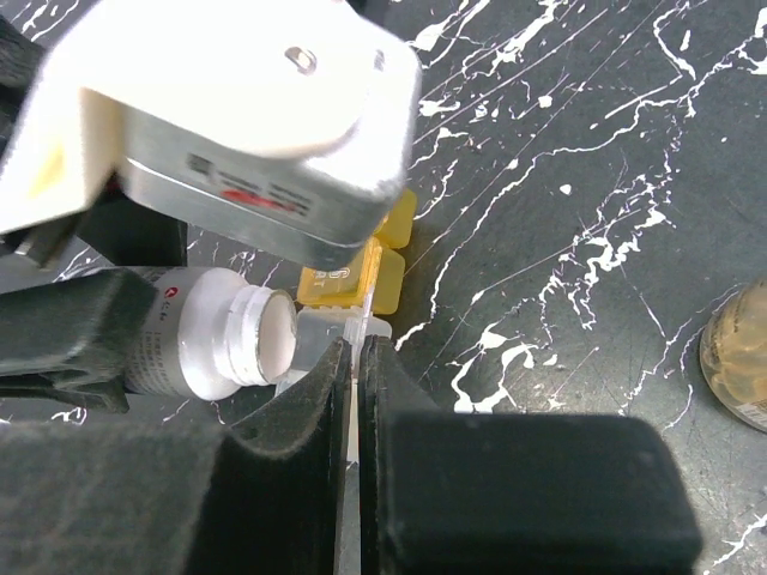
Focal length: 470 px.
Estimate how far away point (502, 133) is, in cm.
22.2
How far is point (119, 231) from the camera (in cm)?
17.8
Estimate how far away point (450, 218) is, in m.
0.216
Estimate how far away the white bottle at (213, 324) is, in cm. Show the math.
True size ≈ 4.7 cm
Edge pixels: (208, 399), (217, 269)
Size in the image = √((217 − 208)² + (399 − 269)²) = 130 px
Distance from the camera = focal length × true size ÷ size in the image = 470 × 4.7 ÷ 130 = 17.0 cm
